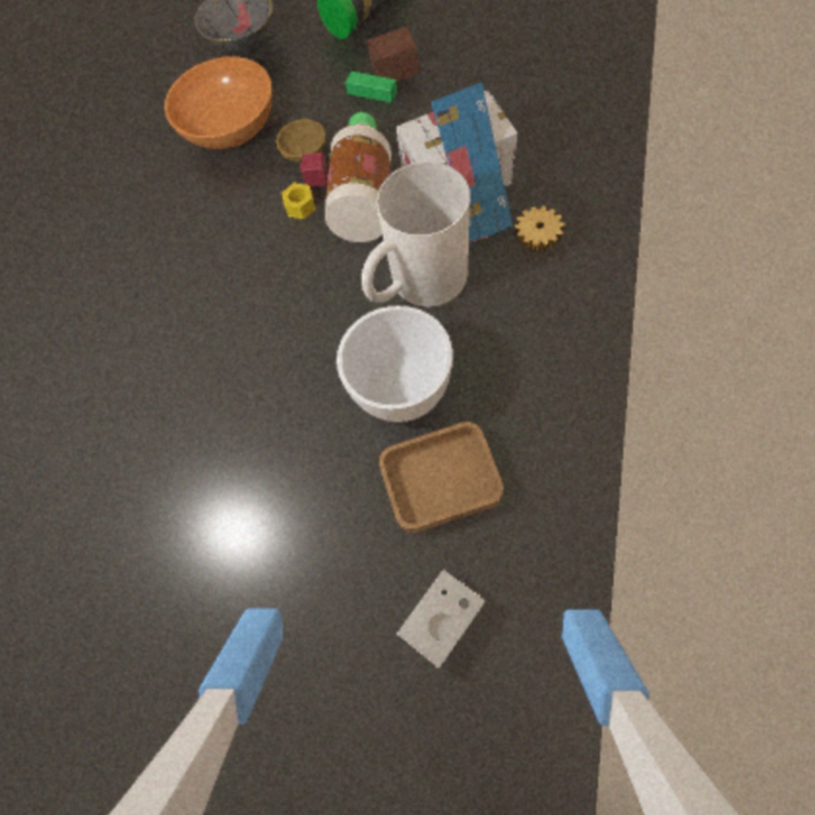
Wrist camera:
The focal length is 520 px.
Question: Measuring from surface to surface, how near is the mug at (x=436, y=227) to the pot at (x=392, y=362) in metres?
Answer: 0.024 metres

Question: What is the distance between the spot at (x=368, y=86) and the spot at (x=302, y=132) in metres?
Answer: 0.098 metres

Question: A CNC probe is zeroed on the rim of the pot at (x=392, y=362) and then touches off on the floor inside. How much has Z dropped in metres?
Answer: 0.058 metres

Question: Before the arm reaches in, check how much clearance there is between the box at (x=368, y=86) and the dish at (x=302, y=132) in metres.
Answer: 0.070 metres

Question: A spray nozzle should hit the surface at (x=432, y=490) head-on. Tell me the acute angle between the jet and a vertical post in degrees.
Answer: 0°

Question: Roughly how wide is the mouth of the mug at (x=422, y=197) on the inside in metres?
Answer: 0.080 metres

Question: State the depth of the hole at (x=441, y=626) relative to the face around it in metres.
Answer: 0.008 metres

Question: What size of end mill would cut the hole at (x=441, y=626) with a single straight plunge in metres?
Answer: 0.021 metres

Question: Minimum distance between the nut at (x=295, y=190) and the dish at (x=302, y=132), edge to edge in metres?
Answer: 0.039 metres

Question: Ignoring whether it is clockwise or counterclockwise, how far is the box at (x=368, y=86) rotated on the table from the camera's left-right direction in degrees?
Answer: 22°

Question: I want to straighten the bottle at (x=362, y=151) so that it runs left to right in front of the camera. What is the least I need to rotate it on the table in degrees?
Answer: 89°

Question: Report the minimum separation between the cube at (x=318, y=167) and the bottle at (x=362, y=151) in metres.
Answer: 0.013 metres

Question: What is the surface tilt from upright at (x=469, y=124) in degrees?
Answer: 40°

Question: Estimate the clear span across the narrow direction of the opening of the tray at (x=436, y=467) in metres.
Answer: 0.071 metres

